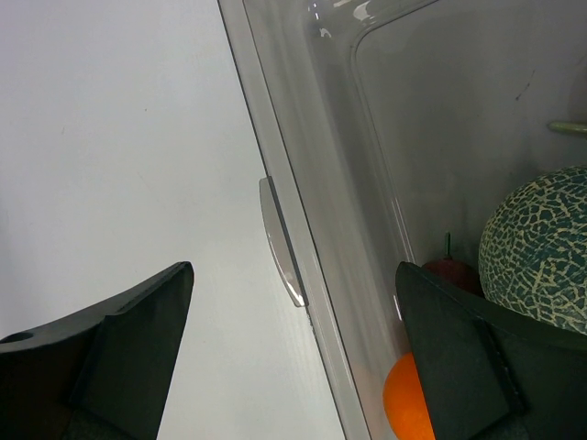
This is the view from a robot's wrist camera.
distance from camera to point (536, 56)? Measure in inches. 10.0 inches.
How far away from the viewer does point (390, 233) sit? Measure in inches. That's 11.9 inches.
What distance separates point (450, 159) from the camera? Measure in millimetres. Approximately 279 millimetres.
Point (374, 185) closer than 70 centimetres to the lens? Yes
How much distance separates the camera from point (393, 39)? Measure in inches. The depth is 11.2 inches.
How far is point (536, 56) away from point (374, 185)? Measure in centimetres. It comes to 14.6 centimetres.
